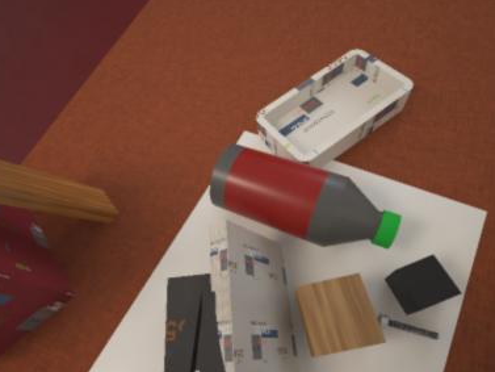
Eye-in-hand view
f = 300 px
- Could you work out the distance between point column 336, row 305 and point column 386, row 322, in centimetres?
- approx. 6 centimetres
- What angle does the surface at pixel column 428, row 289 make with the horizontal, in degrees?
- approx. 0°
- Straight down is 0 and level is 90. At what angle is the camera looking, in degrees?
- approx. 31°
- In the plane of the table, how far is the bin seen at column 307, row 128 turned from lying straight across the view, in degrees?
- approx. 36°
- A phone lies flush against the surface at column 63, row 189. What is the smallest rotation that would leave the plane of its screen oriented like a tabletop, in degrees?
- approx. 70°
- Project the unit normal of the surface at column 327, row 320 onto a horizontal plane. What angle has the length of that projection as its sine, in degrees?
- approx. 0°
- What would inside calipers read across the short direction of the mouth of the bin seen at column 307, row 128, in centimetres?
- approx. 7 centimetres
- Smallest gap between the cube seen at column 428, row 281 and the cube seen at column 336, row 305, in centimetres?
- approx. 3 centimetres
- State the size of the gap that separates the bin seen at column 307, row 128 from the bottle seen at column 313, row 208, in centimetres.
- approx. 1 centimetre
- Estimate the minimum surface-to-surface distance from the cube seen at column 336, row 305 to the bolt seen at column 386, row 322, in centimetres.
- approx. 1 centimetre
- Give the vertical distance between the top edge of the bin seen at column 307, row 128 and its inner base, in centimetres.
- approx. 2 centimetres
